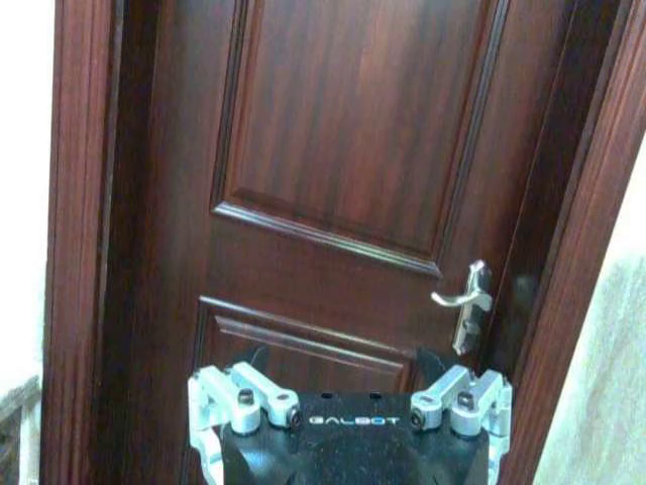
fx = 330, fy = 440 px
Operator: What's the distance to the spot at (449, 438) from the camera position?
A: 8 cm
B: 21 cm
C: 13 cm
Robot: C
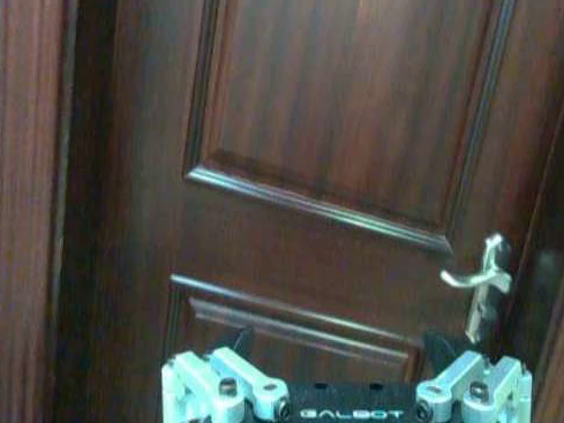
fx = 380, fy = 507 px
Operator: What's the distance to the spot at (495, 377) from the camera position?
A: 7 cm
B: 14 cm
Robot: B
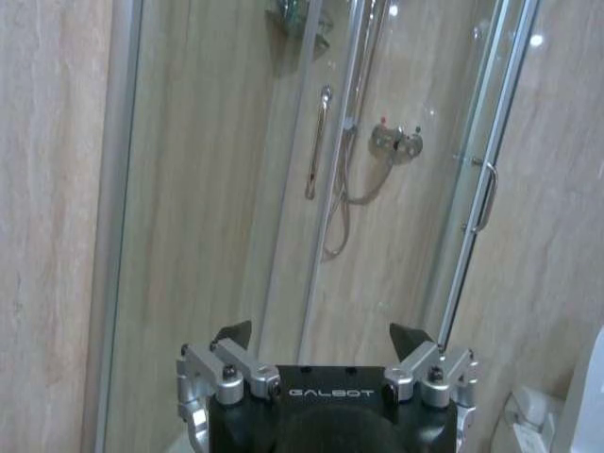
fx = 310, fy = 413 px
Operator: What's the distance to the spot at (218, 260) from the camera position?
A: 52 cm
B: 114 cm
Robot: B
